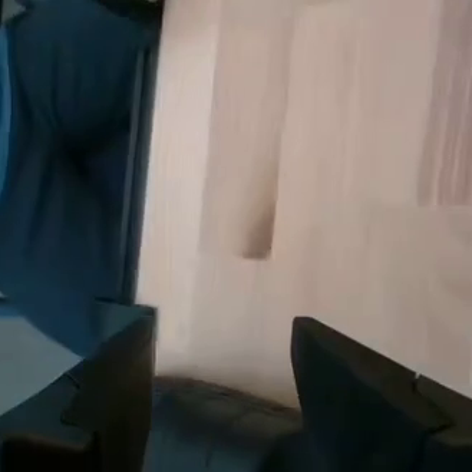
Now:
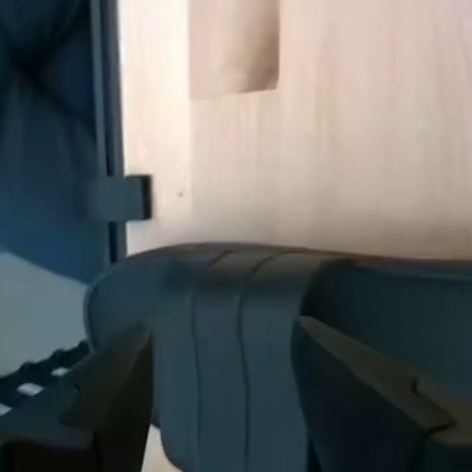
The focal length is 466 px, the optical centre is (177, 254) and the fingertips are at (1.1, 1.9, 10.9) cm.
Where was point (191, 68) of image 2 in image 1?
[202, 226]
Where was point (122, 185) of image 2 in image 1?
[132, 310]
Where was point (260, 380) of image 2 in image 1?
out of view
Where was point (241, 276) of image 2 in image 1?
[219, 422]
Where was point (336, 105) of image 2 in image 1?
[316, 283]
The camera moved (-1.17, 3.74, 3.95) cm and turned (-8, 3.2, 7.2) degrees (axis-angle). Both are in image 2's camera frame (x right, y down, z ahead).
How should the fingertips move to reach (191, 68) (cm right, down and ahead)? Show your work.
In image 1: (202, 226)
Lens distortion: small
With the camera's turn undone = (202, 226) rotated by (8, -3.2, -7.2) degrees = (168, 159)
Shift in y = 159 - 68 = 91 px
Pixels from centre = 159 - 254 = -95 px
Depth = (focal length * move down - pixels from centre * move ahead) / shift = (466 * 3.74 - (-95) * 3.95) / 91 = (1742.84 - (-375.25)) / 91 = 2118.09 / 91 = 23.3 cm
Right of the camera = (x - centre x) * depth / focal length = (191 - 177) * 23.3 / 466 = 0.7 cm
Down from the camera = (y - centre y) * depth / focal length = (68 - 254) * 23.3 / 466 = -9.3 cm
Offset = (right, down, depth) - fingertips = (0.7, -9.3, 23.3) - (1.1, 1.9, 10.9) = (-0.4, -11.2, 12.4) cm
Between the fingers? no
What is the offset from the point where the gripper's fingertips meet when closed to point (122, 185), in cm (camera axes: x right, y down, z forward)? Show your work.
In image 1: (132, 310)
Lens distortion: small
With the camera's turn undone = (132, 310) rotated by (8, -3.2, -7.2) degrees = (109, 252)
Shift in y = 252 - 185 = 67 px
Pixels from centre = 252 - 254 = -2 px
Depth = (focal length * move down - pixels from centre * move ahead) / shift = (466 * 3.74 - (-2) * 3.95) / 67 = (1742.84 - (-7.9)) / 67 = 1750.74 / 67 = 26.1 cm
Right of the camera = (x - centre x) * depth / focal length = (122 - 177) * 26.1 / 466 = -3.1 cm
Down from the camera = (y - centre y) * depth / focal length = (185 - 254) * 26.1 / 466 = -3.9 cm
Offset = (right, down, depth) - fingertips = (-3.1, -3.9, 26.1) - (1.1, 1.9, 10.9) = (-4.2, -5.8, 15.2) cm
Between the fingers? no
